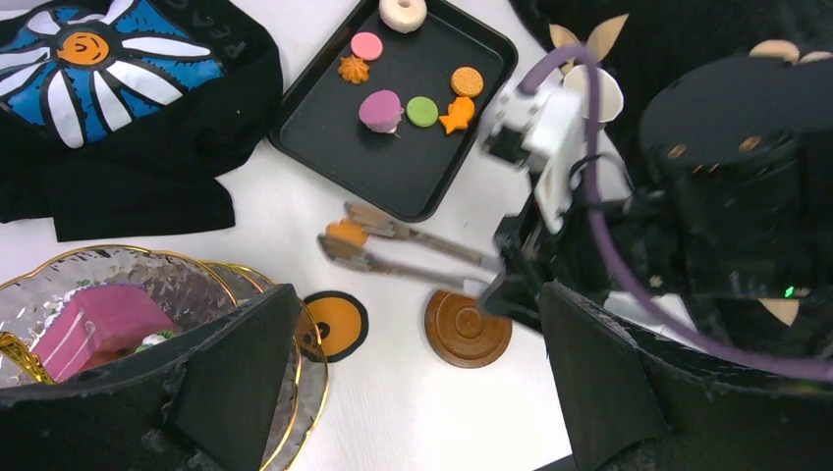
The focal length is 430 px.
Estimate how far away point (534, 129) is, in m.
0.203
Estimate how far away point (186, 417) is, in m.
0.078
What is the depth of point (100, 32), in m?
0.428
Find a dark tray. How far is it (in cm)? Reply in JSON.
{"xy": [397, 171], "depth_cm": 56.3}
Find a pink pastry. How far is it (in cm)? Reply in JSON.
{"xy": [380, 110], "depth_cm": 54.4}
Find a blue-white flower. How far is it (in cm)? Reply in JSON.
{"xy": [93, 68], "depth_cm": 42.0}
